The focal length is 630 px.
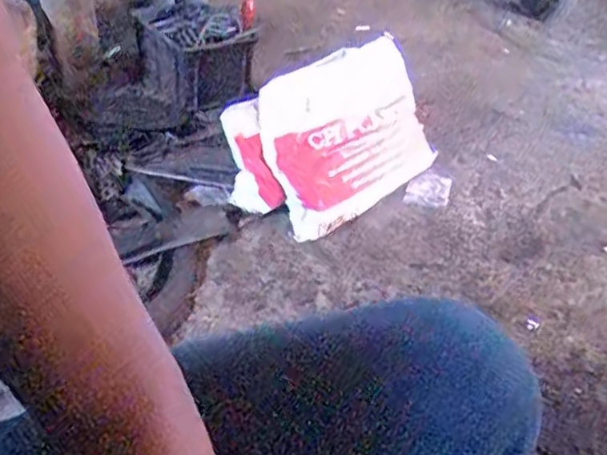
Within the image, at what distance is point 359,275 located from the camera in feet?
3.838

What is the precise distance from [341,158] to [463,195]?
1.117 ft

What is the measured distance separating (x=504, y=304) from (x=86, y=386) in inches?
39.01

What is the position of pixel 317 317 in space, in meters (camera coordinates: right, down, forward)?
(0.024, 0.153, 1.078)

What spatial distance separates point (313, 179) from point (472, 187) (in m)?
0.453

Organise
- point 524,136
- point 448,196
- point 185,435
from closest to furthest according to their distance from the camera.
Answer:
1. point 185,435
2. point 448,196
3. point 524,136

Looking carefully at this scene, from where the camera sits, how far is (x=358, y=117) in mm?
1358

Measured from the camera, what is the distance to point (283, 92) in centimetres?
134.0

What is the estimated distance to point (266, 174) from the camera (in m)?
1.242

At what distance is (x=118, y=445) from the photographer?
0.310 meters

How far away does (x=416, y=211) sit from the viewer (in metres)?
1.340

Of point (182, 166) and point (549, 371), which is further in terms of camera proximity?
point (182, 166)

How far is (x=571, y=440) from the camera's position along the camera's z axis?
0.938 metres

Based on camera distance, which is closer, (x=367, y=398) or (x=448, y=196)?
(x=367, y=398)

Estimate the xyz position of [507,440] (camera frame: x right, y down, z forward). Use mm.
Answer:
(305, 320, 949)

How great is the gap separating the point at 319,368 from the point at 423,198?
0.517m

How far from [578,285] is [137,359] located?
3.563 ft

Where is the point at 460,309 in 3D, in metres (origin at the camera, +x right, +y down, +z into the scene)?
(0.270, 0.141, 1.092)

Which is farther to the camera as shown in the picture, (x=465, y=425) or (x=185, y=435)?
(x=465, y=425)

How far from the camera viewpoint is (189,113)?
157.8 cm

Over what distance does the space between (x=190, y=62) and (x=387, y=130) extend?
58.1 cm

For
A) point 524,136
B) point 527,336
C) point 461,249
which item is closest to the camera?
point 527,336

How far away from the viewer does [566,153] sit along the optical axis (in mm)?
1624
